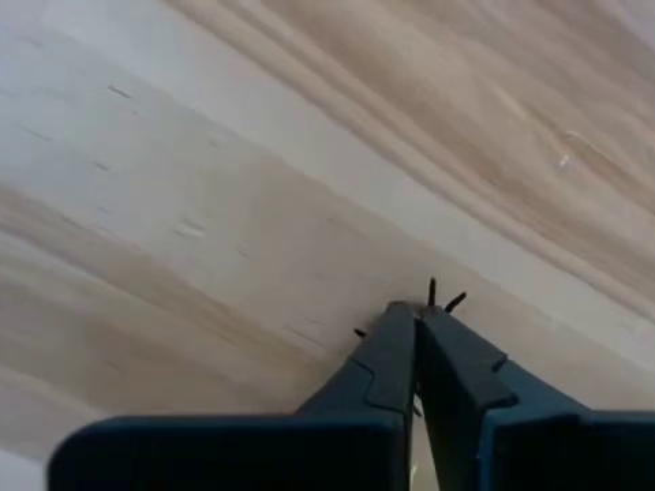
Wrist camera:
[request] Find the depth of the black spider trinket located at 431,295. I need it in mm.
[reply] 110 mm
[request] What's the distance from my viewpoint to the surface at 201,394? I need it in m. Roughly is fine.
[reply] 0.11 m
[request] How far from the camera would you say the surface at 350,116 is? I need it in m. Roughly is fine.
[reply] 0.10 m
